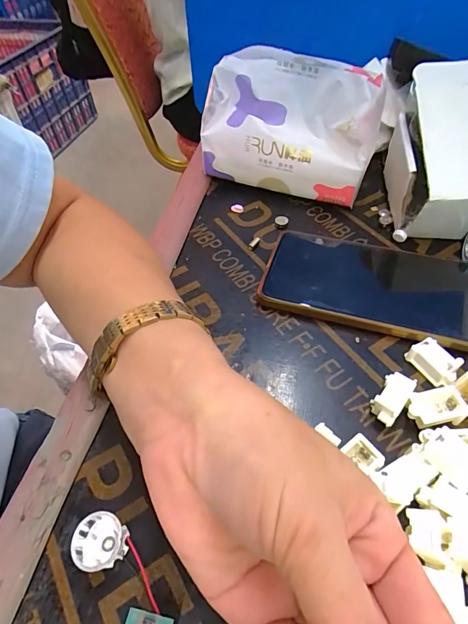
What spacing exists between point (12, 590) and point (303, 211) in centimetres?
31.9

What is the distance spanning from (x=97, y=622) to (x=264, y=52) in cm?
38.8

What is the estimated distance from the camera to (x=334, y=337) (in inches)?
9.80

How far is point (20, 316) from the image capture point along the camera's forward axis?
1.091 meters

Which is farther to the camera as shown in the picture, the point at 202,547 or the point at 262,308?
the point at 262,308

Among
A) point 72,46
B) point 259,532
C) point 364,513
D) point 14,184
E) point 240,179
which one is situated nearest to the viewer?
point 259,532

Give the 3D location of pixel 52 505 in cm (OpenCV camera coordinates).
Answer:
(-9.2, 9.8, 18.6)

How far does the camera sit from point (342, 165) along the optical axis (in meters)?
0.300

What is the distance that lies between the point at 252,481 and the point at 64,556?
0.129 m

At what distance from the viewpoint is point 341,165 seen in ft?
0.986

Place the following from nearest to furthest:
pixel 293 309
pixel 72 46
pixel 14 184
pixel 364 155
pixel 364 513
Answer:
pixel 364 513
pixel 14 184
pixel 293 309
pixel 364 155
pixel 72 46

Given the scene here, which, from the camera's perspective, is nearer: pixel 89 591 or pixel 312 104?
pixel 89 591

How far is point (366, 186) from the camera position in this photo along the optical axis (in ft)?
1.164

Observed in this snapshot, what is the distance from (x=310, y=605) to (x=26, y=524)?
149 mm

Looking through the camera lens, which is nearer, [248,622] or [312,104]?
[248,622]

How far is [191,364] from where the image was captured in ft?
0.472

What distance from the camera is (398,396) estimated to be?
0.668 ft

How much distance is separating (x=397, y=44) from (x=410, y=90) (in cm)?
3.9

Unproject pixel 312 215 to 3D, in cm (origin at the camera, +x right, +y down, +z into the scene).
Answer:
(7.1, -8.7, 33.0)

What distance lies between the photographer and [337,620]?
9.3 centimetres

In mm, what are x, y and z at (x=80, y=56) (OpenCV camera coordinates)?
(-359, -597, 859)

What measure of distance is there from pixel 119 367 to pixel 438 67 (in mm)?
307

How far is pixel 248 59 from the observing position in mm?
307
